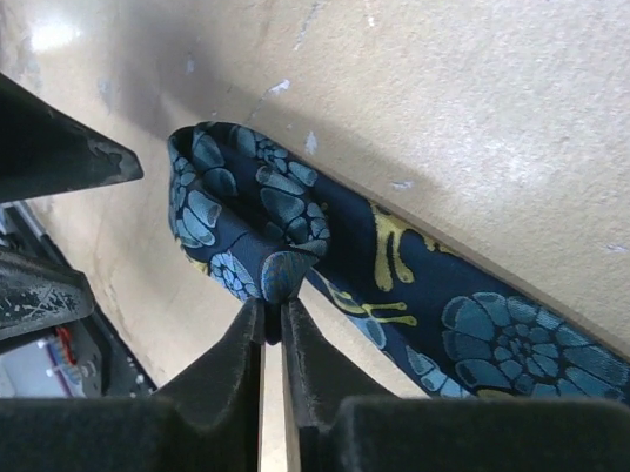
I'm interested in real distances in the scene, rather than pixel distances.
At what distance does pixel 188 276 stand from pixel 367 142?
0.464 feet

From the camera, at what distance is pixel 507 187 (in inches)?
4.99

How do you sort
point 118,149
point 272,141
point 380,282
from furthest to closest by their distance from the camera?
point 118,149, point 272,141, point 380,282

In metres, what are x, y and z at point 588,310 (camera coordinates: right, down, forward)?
(0.063, 0.017, 0.121)

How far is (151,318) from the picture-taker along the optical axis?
311 mm

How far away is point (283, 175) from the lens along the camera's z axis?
166 millimetres

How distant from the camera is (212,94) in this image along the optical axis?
0.20m

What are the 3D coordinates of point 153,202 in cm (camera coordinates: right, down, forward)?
(-8.5, -1.7, 26.2)

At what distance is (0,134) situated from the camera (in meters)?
0.20

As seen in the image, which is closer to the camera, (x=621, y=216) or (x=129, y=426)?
(x=129, y=426)

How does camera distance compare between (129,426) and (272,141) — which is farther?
(272,141)

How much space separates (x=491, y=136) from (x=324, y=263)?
6.2cm

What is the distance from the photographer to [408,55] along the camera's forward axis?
135 mm

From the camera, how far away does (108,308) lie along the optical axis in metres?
0.36

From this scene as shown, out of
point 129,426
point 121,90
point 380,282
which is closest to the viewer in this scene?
point 129,426

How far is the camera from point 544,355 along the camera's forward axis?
0.395ft

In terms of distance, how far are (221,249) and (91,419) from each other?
0.12 m

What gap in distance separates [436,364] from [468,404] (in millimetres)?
111

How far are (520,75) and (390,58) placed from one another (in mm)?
35

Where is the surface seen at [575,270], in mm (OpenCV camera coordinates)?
(60, 8, 121)

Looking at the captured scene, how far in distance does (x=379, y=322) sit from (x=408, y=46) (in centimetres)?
7.7

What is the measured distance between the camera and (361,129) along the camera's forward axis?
153 mm

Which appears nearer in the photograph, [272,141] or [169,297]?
[272,141]
